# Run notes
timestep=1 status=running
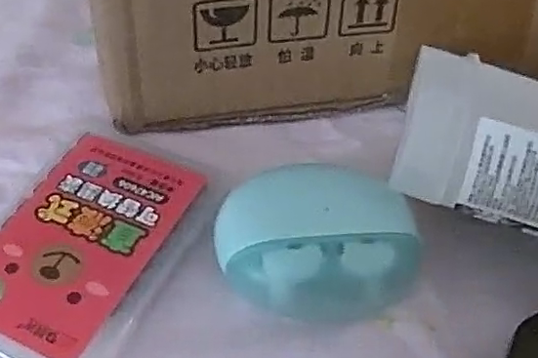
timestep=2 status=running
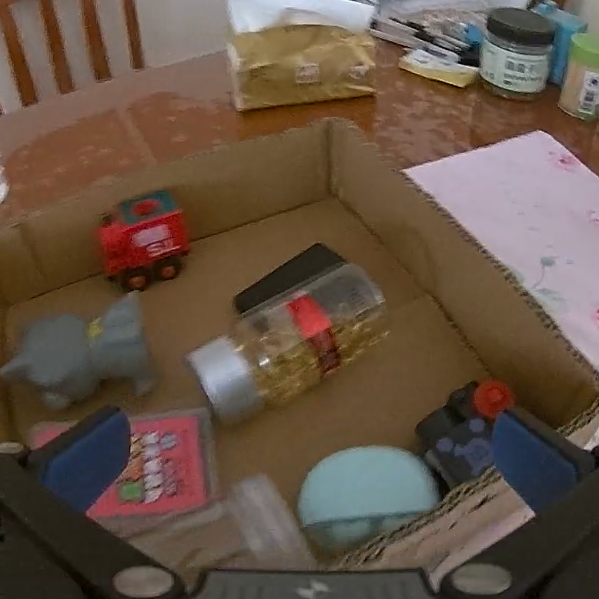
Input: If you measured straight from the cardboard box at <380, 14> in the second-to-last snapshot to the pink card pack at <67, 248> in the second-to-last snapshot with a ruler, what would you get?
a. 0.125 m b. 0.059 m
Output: a
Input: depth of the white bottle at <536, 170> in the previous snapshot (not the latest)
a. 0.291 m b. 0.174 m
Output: b
